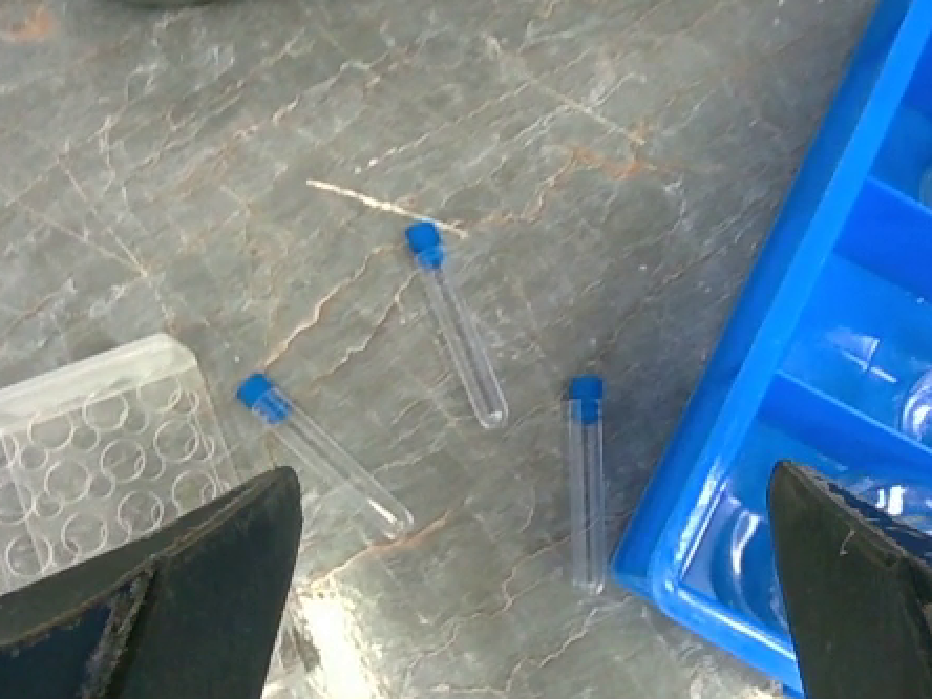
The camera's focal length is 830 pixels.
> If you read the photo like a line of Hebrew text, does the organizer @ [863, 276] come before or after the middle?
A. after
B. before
B. before
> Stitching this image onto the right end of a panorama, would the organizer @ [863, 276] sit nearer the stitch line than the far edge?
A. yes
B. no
B. no
